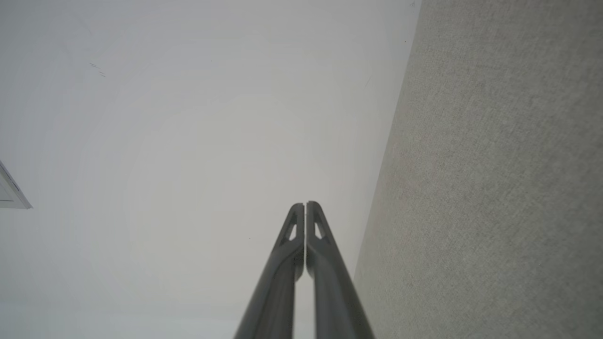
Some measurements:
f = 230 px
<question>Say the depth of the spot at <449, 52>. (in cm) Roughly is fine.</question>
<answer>About 23 cm from the camera.</answer>
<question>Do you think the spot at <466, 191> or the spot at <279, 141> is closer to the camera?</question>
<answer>The spot at <466, 191> is the nearer one.</answer>
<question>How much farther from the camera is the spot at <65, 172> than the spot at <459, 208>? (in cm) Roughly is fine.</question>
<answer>The spot at <65, 172> is farther by 41 cm.</answer>
